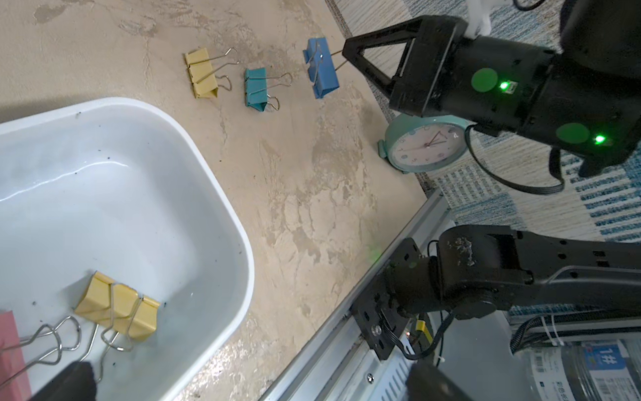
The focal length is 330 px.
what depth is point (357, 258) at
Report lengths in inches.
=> 18.2 in
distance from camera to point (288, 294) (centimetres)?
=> 35.6 cm
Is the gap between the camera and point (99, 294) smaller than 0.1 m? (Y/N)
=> N
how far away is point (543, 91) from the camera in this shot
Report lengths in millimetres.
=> 247 mm
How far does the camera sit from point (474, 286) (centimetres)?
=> 39.7 cm
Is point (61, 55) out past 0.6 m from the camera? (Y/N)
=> N
